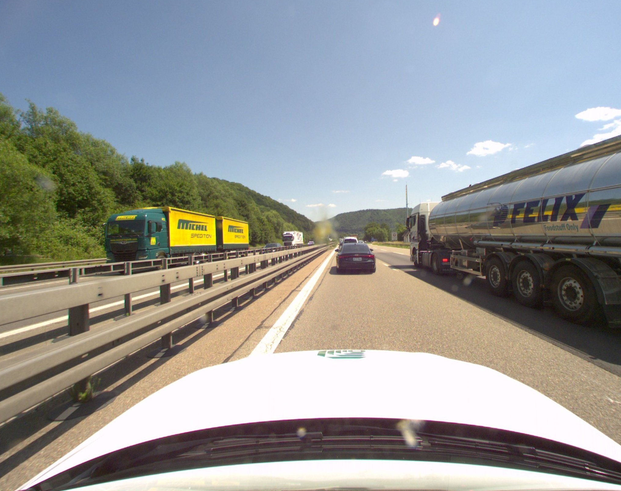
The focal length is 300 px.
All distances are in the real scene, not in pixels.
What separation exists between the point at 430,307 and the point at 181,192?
156 feet

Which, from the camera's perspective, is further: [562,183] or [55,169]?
[55,169]

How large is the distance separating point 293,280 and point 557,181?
28.9 feet

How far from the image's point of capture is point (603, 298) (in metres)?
4.33

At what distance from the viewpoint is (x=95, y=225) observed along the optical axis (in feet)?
110

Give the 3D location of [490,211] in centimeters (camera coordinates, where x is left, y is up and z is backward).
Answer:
(-519, 96, -800)

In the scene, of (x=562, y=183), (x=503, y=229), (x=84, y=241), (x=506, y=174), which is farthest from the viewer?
(x=84, y=241)

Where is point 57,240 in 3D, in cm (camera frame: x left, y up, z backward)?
(2207, 48, -2829)

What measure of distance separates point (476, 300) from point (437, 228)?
6.47 metres

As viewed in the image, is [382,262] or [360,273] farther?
[382,262]

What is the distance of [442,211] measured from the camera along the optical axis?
39.6 feet

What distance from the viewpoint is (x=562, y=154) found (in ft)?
19.4

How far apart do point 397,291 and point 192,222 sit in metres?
18.3

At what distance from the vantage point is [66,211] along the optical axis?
32.8m

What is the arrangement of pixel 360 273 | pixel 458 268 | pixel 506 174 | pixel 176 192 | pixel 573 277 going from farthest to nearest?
pixel 176 192, pixel 360 273, pixel 458 268, pixel 506 174, pixel 573 277

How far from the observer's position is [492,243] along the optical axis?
7.96 meters

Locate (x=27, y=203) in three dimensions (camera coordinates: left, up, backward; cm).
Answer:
(2008, 299, -2312)

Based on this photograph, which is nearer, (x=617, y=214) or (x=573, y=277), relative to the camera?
(x=617, y=214)

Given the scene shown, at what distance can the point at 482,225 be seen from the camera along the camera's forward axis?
8.41 m

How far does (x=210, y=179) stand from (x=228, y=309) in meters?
68.1

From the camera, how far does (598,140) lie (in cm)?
522

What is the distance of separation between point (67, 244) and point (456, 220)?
3258cm

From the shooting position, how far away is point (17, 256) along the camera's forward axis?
2408cm
